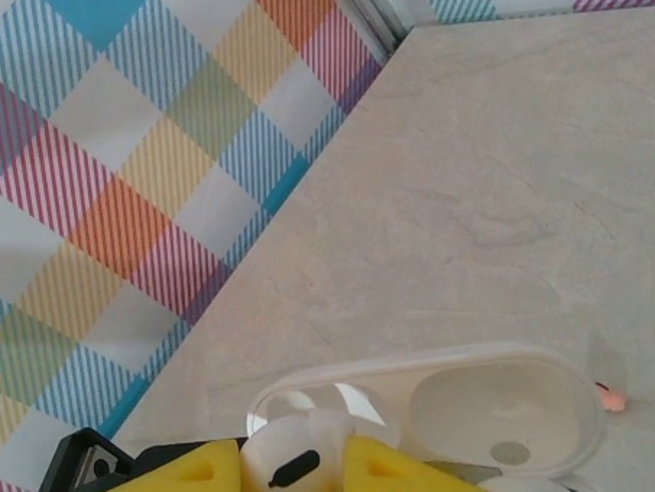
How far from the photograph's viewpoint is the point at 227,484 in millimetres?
74

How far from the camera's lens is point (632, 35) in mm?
512

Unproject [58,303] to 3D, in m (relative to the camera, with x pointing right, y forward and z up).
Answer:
(-0.292, 0.593, -0.062)

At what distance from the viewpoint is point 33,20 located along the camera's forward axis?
521mm

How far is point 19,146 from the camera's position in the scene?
53.7 cm

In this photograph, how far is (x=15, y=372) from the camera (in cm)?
58.0

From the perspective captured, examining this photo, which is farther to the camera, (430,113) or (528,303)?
(430,113)

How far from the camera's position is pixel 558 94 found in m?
0.522

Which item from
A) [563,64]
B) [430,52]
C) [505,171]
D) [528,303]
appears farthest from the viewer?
[430,52]

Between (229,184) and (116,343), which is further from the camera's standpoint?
(229,184)

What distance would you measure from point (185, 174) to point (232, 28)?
0.577 feet

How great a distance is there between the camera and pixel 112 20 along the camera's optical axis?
0.566 metres

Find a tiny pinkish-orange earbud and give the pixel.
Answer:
(612, 400)

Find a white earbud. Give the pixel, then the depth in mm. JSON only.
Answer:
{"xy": [298, 465], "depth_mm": 84}

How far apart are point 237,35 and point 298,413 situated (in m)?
0.630

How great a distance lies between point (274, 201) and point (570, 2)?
0.393 meters

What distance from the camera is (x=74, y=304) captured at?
604mm

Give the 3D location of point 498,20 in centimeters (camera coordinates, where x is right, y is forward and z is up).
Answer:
(18.9, 65.3, 25.0)

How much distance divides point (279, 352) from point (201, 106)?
0.302 m
